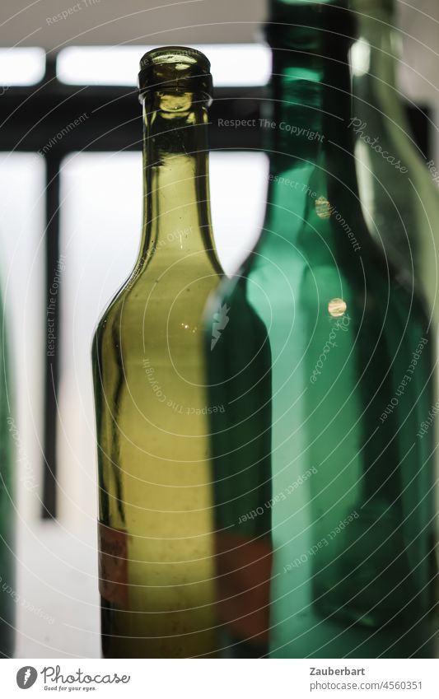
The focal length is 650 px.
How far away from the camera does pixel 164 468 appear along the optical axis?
26 centimetres

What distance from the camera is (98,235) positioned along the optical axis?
283 millimetres

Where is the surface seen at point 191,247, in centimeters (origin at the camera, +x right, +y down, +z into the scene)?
(-1, -4, 27)

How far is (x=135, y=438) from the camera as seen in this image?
26 cm

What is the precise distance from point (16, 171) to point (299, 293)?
14 centimetres

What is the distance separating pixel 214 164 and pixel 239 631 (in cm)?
19

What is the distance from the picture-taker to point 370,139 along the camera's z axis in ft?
0.94

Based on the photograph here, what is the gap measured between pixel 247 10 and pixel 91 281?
143mm

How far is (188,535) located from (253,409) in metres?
0.06

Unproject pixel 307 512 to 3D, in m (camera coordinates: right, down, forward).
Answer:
(0.04, 0.07, 0.27)

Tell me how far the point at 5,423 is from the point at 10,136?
0.42 feet

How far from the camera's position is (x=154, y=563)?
255 mm

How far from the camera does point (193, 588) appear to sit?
255 millimetres

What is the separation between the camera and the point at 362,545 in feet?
0.87

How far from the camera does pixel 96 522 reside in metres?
0.27

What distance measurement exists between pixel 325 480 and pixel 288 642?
7 cm

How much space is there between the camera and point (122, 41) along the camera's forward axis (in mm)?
293

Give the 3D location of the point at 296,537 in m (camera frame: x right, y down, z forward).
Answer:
(0.03, 0.08, 0.26)
